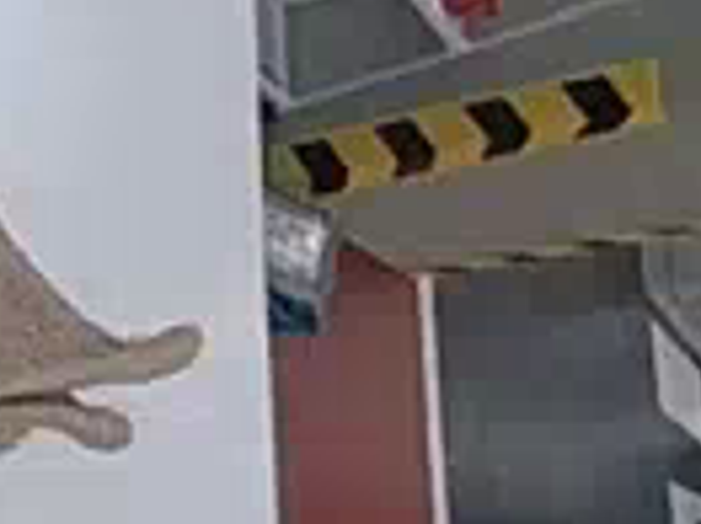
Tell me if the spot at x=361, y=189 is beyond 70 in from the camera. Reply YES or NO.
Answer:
YES
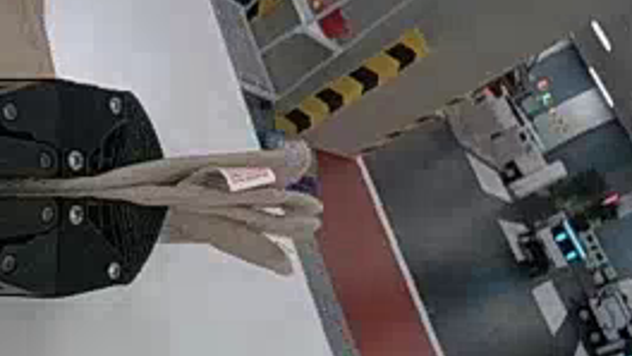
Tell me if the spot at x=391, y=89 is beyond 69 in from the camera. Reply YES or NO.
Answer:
YES
